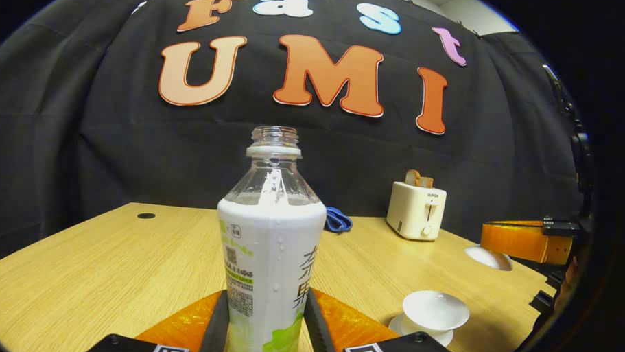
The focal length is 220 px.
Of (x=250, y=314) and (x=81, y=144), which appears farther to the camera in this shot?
(x=81, y=144)

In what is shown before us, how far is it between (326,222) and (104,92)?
0.895 meters

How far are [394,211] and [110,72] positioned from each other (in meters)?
1.133

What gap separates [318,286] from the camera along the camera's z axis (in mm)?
260

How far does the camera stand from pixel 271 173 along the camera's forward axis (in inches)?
4.00

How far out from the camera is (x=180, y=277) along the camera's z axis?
0.217 m

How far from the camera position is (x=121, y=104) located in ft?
1.581

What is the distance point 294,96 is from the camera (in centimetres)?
60.1

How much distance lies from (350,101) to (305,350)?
2.200 feet

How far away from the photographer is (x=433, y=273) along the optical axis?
0.319 metres

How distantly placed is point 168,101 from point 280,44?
1.329 feet

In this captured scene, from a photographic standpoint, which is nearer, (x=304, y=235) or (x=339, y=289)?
(x=304, y=235)

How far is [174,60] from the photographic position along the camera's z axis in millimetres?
525

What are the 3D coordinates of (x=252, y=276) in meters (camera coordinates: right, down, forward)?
(-0.026, 0.052, 0.088)

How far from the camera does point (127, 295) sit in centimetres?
14.2

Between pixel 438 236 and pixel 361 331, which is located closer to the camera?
pixel 361 331

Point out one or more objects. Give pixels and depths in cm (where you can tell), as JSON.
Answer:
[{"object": "desk", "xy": [99, 271], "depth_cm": 15.9}, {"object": "water bottle", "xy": [269, 271]}]

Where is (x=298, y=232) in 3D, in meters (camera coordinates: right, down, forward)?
(-0.006, 0.027, 0.089)
